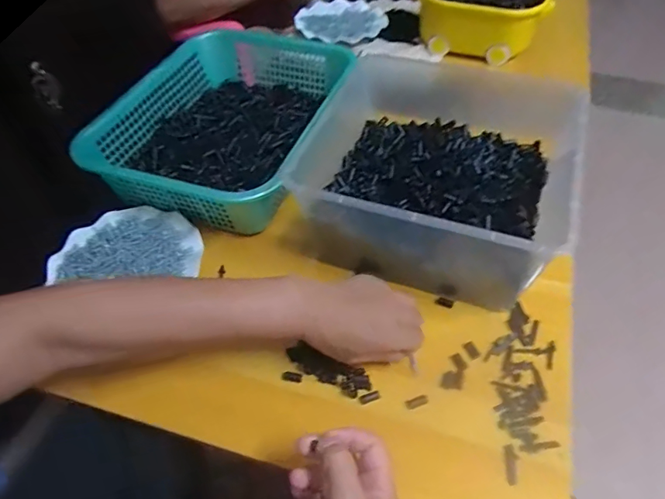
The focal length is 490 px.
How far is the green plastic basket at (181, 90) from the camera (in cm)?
73.8
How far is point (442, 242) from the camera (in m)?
0.579
